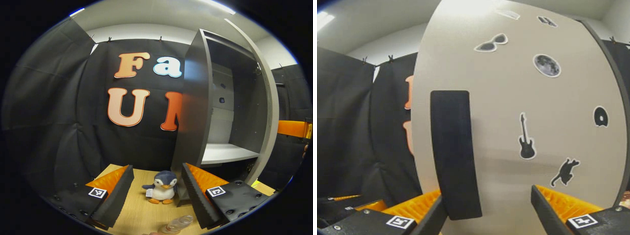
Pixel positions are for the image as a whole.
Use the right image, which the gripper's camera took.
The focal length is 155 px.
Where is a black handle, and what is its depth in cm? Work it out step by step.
Pixel: (454, 154)
Opposite edges: (433, 157), (473, 152)
Span in pixels = sqrt((473 - 433)^2 + (157 - 152)^2) = 40 px
Real span ≈ 3.3 cm
Depth = focal length * real span / span in pixels = 155 * 3.3 / 40 = 12.8 cm
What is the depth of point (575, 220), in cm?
6.7
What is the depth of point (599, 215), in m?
0.062
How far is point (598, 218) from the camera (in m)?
0.059
